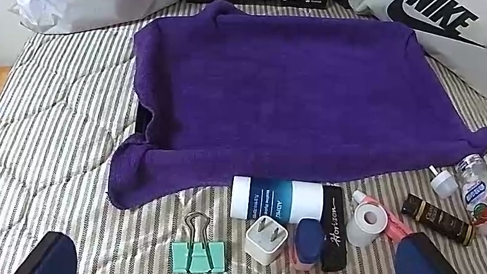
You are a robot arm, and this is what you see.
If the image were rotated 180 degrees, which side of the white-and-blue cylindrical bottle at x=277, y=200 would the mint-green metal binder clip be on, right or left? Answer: right
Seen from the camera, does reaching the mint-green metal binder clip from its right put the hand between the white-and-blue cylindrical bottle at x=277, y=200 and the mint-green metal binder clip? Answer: yes
